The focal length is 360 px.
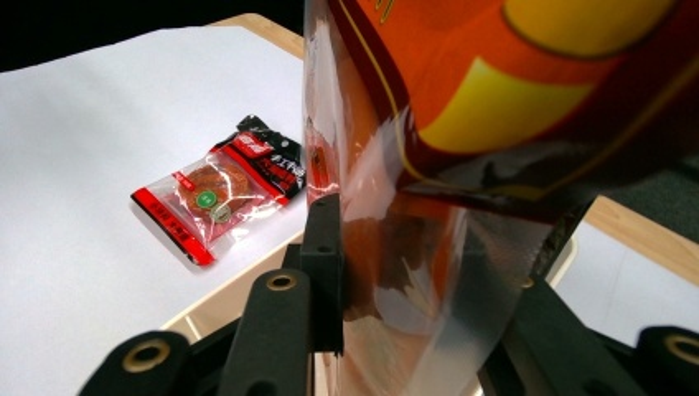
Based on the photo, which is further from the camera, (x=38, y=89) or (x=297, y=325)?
(x=38, y=89)

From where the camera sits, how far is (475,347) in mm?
64

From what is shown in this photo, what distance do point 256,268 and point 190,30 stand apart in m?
0.513

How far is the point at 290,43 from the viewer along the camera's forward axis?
584mm

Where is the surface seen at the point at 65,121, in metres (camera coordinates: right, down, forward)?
(-0.328, -0.089, 0.411)

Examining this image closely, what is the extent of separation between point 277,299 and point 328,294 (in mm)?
13

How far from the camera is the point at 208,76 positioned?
48.8cm

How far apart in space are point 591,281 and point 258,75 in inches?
17.88

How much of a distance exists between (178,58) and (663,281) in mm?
625

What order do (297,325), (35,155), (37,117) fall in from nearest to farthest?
(297,325)
(35,155)
(37,117)

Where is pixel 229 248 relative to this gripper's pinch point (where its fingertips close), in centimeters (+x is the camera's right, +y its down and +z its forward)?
(-11.0, 3.6, 19.2)

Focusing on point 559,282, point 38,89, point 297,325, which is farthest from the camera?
point 38,89

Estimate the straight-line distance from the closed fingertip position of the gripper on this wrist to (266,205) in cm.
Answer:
23.7

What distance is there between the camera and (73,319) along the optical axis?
259mm

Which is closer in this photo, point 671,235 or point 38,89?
point 671,235

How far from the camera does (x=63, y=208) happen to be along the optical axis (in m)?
0.327

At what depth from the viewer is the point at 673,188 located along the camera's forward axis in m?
1.349

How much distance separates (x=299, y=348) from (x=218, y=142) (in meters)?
0.378

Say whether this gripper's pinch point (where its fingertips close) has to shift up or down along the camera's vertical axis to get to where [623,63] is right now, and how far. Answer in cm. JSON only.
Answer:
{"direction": "up", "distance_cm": 1.7}

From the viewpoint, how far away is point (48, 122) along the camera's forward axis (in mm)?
409

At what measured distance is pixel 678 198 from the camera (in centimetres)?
131.5

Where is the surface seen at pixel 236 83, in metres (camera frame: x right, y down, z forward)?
(-0.151, -0.154, 0.480)

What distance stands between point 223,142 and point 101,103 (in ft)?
0.632

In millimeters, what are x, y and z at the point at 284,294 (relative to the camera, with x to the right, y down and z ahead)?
(-12, 19, 69)

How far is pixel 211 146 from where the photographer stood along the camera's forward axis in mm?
393

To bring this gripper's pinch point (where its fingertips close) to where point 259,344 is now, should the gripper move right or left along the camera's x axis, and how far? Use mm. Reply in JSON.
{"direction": "left", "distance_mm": 23}

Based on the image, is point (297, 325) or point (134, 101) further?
point (134, 101)
